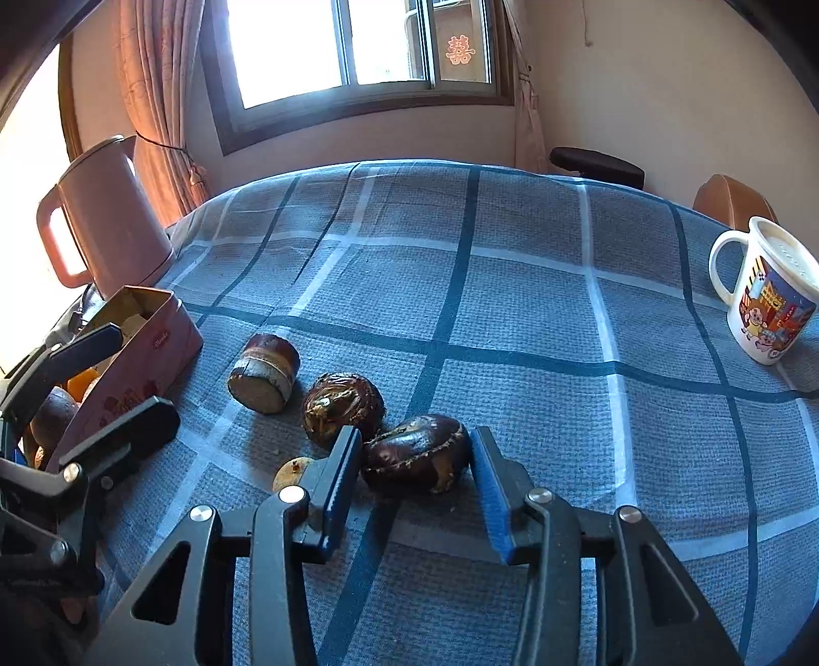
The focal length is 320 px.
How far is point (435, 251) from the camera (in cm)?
24.0
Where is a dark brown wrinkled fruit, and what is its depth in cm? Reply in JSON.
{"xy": [422, 456], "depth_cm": 9.8}
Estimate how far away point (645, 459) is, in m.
0.113
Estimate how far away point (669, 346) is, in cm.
16.2
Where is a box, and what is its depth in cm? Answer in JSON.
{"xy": [152, 359], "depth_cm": 15.7}
